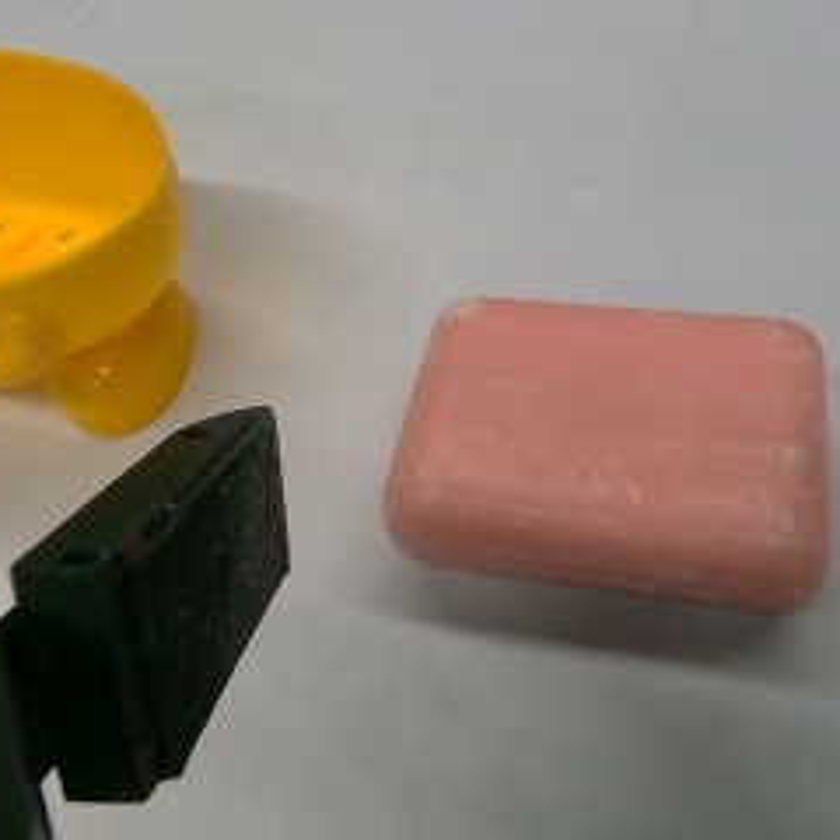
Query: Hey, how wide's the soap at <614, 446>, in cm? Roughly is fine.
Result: 5 centimetres
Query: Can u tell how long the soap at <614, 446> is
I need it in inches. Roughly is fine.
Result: 3 inches
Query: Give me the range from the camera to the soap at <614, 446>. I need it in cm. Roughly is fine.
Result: 13 centimetres
